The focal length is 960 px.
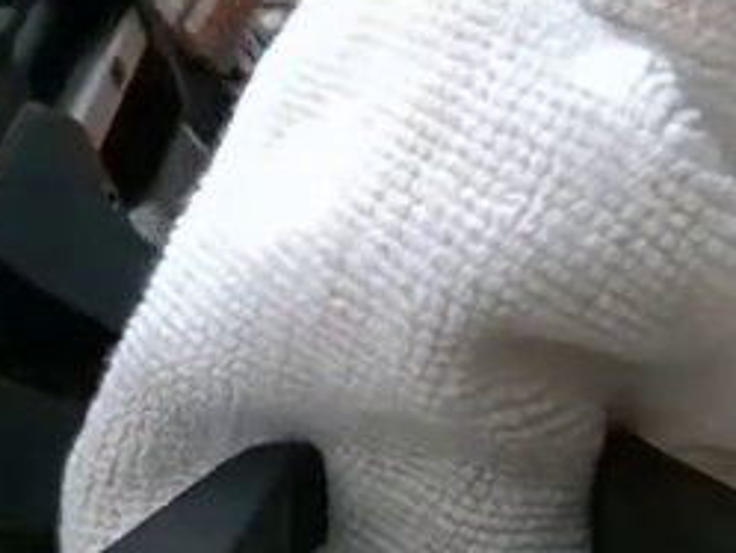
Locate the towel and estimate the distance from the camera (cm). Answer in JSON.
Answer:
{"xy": [447, 430], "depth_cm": 9.3}

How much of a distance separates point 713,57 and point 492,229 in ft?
0.117

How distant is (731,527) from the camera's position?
0.080 m

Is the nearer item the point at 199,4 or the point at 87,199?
the point at 87,199

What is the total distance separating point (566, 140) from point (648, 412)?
3.2 centimetres

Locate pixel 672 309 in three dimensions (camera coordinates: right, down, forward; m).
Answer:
(0.028, 0.003, 0.088)

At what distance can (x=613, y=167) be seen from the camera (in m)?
0.086

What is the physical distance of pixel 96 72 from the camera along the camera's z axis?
0.175 metres

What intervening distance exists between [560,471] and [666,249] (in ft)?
0.084

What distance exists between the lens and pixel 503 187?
8.9cm

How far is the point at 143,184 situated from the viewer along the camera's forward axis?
19.9 centimetres

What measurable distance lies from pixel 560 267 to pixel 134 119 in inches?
5.07

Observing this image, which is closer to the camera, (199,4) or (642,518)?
(642,518)

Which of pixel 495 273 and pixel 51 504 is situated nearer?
pixel 495 273

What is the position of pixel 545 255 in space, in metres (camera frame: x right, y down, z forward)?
(0.016, -0.002, 0.086)

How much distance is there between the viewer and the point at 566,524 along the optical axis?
9.9 centimetres

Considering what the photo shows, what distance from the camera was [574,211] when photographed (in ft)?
0.283

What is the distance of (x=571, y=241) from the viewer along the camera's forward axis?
8.6 cm
